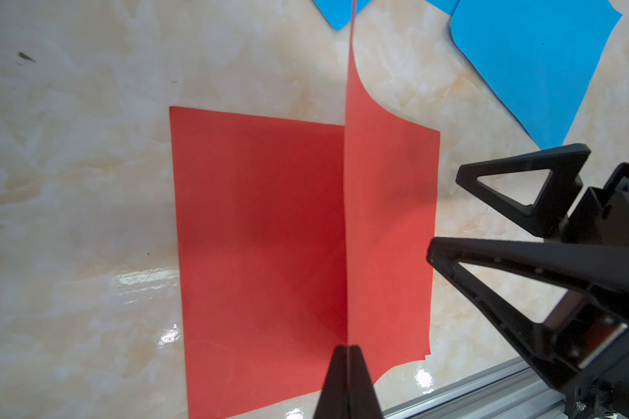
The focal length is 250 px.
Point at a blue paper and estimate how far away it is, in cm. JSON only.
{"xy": [532, 45], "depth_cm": 25.1}
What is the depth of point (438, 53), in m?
0.21
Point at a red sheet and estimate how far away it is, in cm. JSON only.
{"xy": [268, 217], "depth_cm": 17.1}
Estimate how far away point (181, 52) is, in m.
0.15
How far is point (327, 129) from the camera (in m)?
0.18
